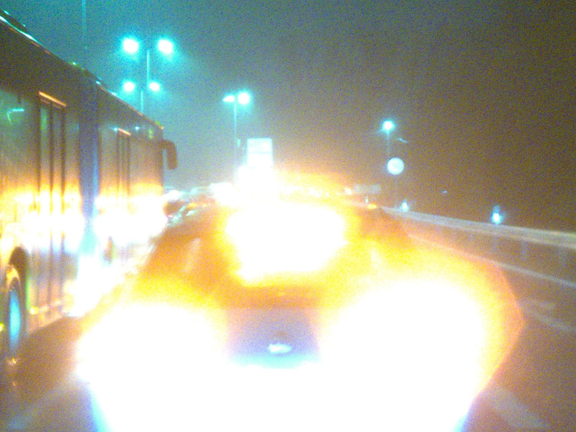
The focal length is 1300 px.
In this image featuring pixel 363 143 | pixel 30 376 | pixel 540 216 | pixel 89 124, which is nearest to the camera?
pixel 363 143

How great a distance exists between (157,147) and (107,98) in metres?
6.20

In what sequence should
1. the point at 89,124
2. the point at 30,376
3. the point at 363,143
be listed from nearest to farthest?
1. the point at 363,143
2. the point at 30,376
3. the point at 89,124

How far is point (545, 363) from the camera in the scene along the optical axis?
469 inches

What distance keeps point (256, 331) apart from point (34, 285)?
572 centimetres

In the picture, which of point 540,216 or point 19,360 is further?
point 540,216

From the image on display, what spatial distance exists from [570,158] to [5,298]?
139ft

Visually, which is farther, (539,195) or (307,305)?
(539,195)

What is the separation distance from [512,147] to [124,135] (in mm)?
46452

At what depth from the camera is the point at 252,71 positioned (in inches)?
219

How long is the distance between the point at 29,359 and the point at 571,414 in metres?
4.24

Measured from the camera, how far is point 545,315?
55.0 ft

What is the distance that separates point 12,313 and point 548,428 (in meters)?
4.08

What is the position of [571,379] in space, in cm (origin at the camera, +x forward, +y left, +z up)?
(1091, -239, -137)

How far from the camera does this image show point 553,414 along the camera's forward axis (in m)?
9.22

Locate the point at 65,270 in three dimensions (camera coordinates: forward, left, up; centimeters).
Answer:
(1204, 206, -50)

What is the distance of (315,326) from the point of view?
5417mm

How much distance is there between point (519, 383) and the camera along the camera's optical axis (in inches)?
420

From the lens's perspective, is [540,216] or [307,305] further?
[540,216]

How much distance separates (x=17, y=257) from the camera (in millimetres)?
9940

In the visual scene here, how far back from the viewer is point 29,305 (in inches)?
422

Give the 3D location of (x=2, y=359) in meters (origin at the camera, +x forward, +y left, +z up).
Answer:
(9.41, 2.07, -1.03)

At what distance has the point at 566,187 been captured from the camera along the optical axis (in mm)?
46137
